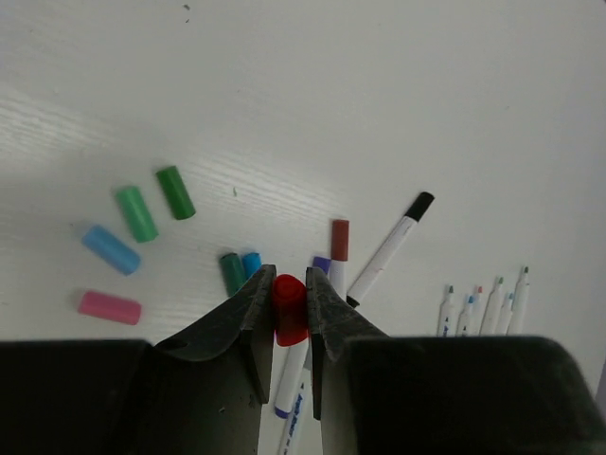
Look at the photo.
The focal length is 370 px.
the surface at (x=280, y=55) range from camera	23.9 cm
the surface at (x=507, y=245) distance from lens	40.8 cm
direct distance the surface at (x=101, y=348)–the surface at (x=136, y=332)	20.5 cm
measured distance the surface at (x=308, y=18) to the surface at (x=547, y=261)	41.1 cm
direct distance the surface at (x=507, y=245)–the surface at (x=37, y=285)	42.4 cm
closer: the surface at (x=37, y=285) or the surface at (x=308, y=18)	the surface at (x=37, y=285)
the surface at (x=101, y=348) distance to camera	3.3 cm
the surface at (x=547, y=261)/the surface at (x=136, y=332) farther from lens	the surface at (x=547, y=261)
